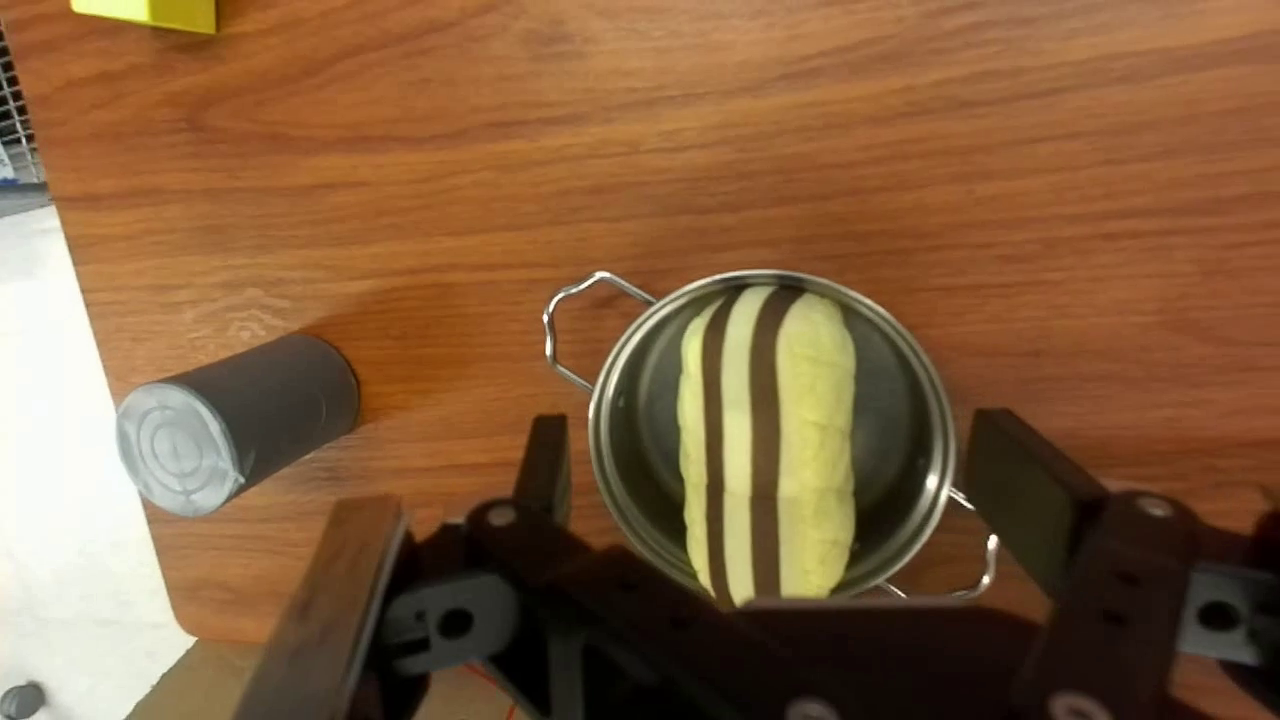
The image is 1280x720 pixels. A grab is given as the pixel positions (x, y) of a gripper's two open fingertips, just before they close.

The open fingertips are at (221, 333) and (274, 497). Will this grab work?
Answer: Yes

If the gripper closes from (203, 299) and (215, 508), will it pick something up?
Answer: Yes

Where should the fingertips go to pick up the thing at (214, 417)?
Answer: [[197, 330], [293, 502]]

